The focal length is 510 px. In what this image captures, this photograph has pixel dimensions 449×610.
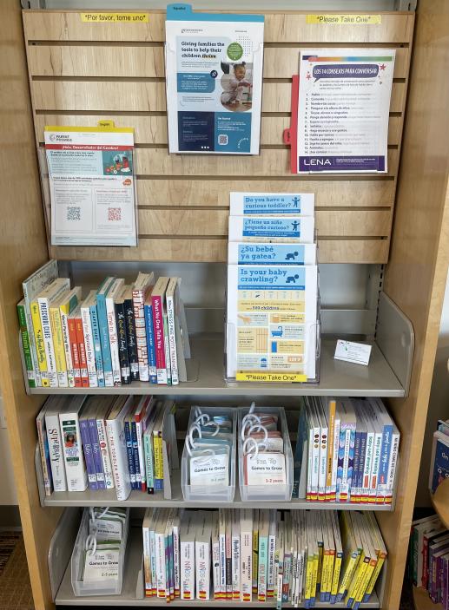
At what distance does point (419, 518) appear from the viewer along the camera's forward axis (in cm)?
210

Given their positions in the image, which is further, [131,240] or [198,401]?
[198,401]

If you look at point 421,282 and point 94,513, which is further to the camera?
point 94,513

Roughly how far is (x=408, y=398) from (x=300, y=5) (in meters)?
1.23

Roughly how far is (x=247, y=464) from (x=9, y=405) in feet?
2.32

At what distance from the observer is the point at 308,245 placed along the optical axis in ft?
4.83

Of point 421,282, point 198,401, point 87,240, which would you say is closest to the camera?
point 421,282

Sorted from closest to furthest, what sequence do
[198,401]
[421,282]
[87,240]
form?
1. [421,282]
2. [87,240]
3. [198,401]

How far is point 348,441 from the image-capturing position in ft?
4.99

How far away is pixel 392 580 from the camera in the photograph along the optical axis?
159cm

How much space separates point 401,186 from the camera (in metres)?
1.55

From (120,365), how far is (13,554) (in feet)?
3.70

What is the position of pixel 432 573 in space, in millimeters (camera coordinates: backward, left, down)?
(-1746, -715, 921)

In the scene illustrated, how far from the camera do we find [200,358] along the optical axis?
5.39ft

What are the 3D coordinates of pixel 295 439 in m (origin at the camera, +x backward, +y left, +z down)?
(-1.90, -0.27, 0.50)

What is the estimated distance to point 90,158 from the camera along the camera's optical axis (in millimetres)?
1543

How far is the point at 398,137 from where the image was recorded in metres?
1.53

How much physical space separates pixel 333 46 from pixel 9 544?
219cm

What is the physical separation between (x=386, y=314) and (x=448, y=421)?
48 centimetres

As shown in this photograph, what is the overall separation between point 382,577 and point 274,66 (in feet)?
5.38

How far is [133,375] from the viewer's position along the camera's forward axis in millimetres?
1500

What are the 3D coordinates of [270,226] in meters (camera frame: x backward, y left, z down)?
(-1.53, -0.14, -0.23)
